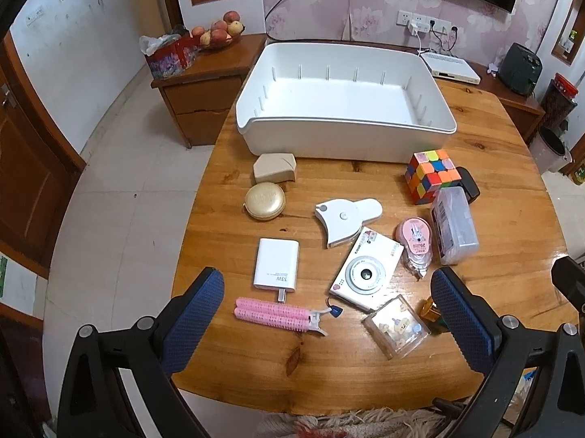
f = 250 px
Operator: If the arm on the image's left takes whichever of the two is further left, which does it take, the pink tape roller or the gold compact?
A) the gold compact
B) the pink tape roller
Robot: A) the gold compact
Operator: From the viewpoint of someone looking back toward the camera, is the colour cube near (432, 175) right of the gold compact?
A) yes
B) no
Robot: B) no
Operator: Going left to right through the image, is the white power bank the first of the white power bank and the colour cube near (432, 175) you would count?
A) no
B) yes
Robot: B) yes
Operator: To group a napkin with the pink tape roller, which side of the photo, left or right, should it be placed on?
A) left
B) right
Robot: B) right
